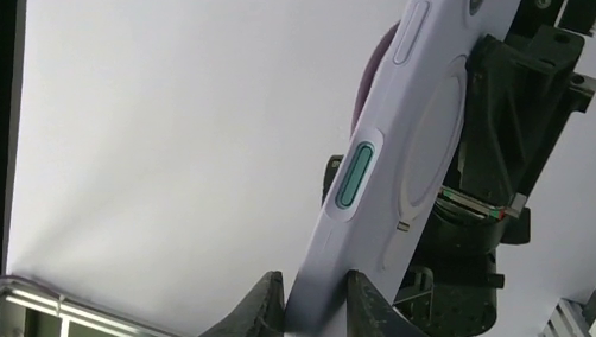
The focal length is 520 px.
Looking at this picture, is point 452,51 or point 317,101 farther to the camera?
point 317,101

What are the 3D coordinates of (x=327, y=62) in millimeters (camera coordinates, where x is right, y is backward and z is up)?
(42, -740, 148)

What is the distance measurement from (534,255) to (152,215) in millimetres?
614

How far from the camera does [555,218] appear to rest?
737mm

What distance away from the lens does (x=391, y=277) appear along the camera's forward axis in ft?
0.603

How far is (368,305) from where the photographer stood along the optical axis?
0.107 m

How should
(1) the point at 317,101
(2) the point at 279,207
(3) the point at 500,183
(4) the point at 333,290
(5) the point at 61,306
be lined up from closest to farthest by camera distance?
1. (4) the point at 333,290
2. (3) the point at 500,183
3. (1) the point at 317,101
4. (2) the point at 279,207
5. (5) the point at 61,306

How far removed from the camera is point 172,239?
86.8 centimetres

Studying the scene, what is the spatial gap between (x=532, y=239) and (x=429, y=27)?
0.704 metres

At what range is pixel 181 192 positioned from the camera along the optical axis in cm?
84.0

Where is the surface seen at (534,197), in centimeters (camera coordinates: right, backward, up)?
(34.6, -73.5, -4.3)

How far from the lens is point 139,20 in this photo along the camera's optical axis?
777 mm

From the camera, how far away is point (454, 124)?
0.620 feet

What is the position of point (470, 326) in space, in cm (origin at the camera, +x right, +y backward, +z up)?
(12.0, -34.4, -11.0)

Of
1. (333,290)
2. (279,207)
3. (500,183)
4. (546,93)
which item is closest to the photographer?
(333,290)

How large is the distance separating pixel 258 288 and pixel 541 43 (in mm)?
199

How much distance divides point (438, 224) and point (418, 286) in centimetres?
5.1

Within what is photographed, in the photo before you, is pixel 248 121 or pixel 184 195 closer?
pixel 248 121

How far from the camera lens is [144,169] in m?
0.842

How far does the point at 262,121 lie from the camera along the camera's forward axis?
78.2cm

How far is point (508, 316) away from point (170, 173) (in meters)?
0.589

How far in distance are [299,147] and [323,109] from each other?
68 mm

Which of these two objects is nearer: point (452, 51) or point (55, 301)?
point (452, 51)
